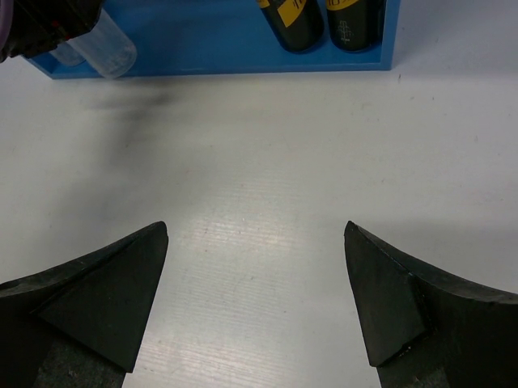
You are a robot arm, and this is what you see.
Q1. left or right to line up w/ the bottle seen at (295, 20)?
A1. Right

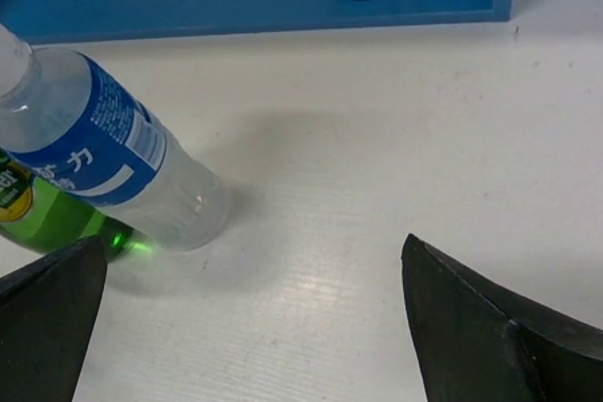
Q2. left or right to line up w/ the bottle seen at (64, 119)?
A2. Left

